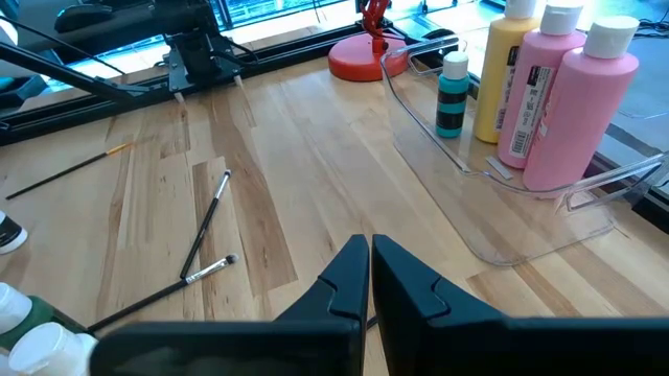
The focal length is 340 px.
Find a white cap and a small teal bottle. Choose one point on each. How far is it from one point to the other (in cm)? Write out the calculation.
White cap: at (612, 31), depth ≈ 23.5 cm
Small teal bottle: at (454, 77), depth ≈ 37.6 cm
Gap across the image ≈ 6.5 cm
Depth gap = 37.6 - 23.5 = 14.1 cm
Distance = sqrt(gap across the image^2 + depth gap^2) = sqrt(6.5^2 + 14.1^2) = 15.5 cm
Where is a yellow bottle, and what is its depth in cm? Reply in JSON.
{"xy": [509, 27], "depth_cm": 31.9}
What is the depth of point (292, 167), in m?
0.431
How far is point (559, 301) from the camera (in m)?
0.269
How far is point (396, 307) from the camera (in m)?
0.073
